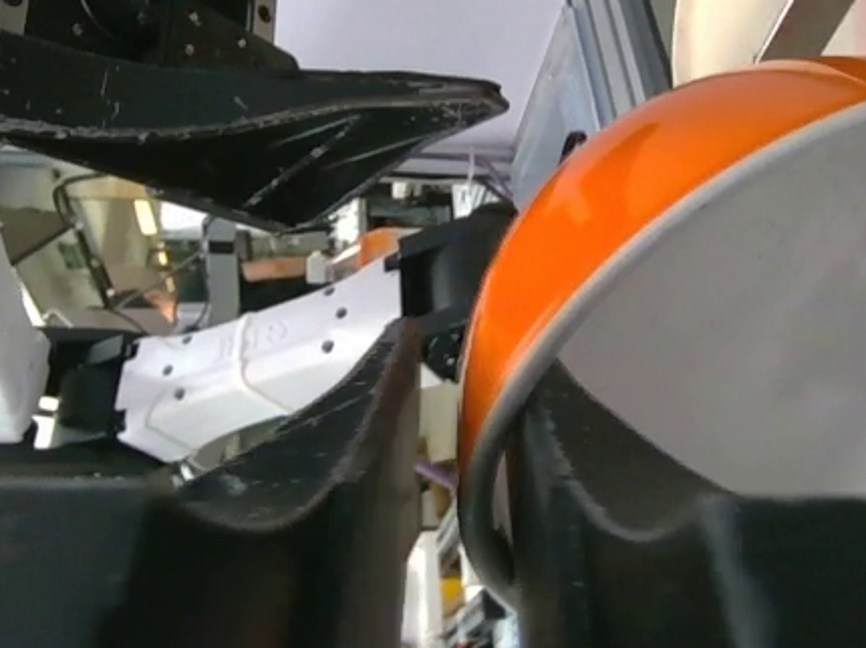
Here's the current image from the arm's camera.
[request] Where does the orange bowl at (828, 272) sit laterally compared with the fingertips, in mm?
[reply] 76 millimeters right
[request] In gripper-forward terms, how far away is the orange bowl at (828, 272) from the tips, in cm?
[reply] 1.7 centimeters
